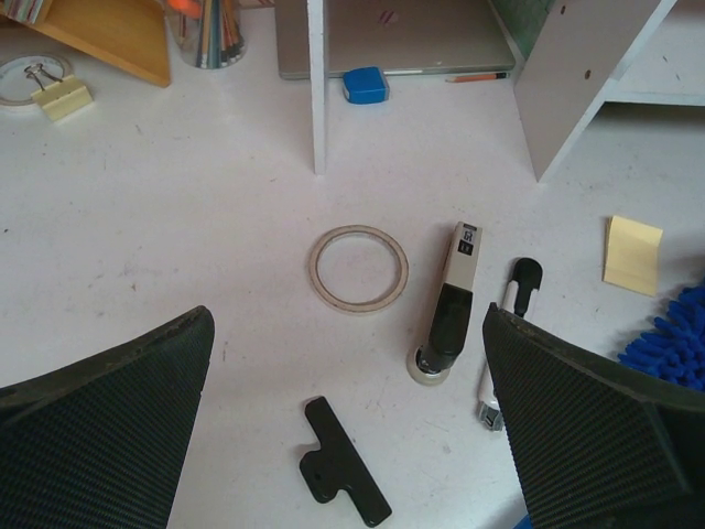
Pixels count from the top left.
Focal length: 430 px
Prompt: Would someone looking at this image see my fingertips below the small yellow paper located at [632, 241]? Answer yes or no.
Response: Yes.

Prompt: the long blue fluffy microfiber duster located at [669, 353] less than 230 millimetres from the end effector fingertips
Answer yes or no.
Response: No.

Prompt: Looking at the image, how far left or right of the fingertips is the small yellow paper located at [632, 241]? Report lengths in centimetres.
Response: Right 28.8 centimetres.

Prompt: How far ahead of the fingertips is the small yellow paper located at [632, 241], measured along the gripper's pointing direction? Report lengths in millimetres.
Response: 215 millimetres.

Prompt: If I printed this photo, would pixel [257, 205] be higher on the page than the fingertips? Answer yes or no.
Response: Yes.

